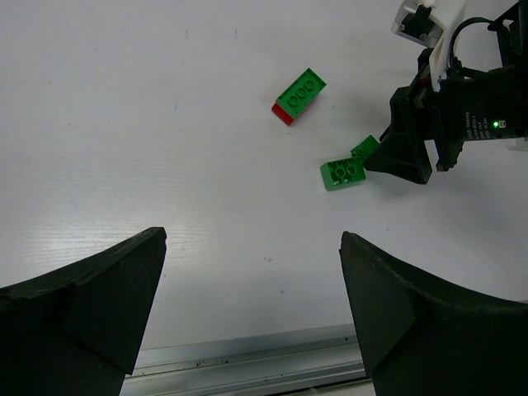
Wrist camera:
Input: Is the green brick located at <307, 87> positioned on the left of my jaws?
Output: No
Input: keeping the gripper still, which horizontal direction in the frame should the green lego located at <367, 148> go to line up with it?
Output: Left
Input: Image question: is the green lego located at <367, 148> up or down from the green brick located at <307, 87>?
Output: Down
